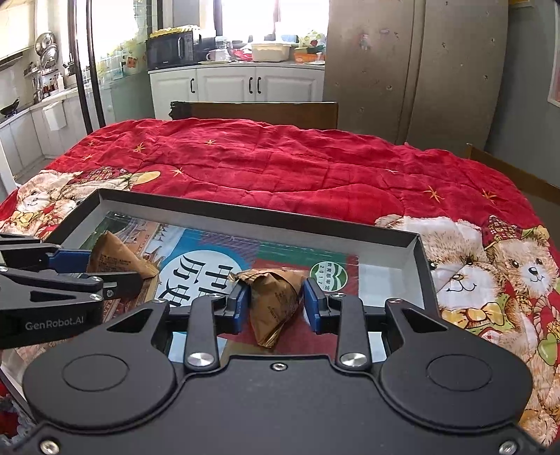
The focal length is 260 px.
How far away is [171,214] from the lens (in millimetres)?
231

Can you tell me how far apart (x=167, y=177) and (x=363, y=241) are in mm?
262

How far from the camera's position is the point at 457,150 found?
41.98 inches

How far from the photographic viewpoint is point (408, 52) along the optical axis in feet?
2.921

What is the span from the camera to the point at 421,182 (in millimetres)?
320

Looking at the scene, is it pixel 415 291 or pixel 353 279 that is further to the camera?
pixel 353 279

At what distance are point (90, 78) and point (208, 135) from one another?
1.618 metres

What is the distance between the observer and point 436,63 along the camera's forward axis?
0.874m

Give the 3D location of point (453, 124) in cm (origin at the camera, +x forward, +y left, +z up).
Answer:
(100.6, -85.9, 46.9)

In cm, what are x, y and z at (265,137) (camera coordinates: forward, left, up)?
(41.5, 2.1, 13.6)

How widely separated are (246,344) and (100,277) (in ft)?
0.331

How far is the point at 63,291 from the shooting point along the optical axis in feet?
0.298

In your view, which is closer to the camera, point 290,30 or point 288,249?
point 288,249

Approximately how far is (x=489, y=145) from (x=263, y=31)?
1776mm

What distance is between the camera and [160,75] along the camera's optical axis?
1.609 m

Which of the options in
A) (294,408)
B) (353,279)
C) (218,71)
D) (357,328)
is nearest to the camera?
(294,408)

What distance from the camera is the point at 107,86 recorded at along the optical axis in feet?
4.673

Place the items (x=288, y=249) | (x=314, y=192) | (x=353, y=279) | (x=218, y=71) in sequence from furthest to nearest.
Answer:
(x=218, y=71)
(x=314, y=192)
(x=288, y=249)
(x=353, y=279)

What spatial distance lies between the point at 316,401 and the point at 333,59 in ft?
4.182

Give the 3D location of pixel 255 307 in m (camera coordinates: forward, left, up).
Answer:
(0.128, 0.012, -0.045)

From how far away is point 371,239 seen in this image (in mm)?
201

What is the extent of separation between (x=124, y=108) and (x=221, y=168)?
1931 mm

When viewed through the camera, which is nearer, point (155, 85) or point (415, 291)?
point (415, 291)
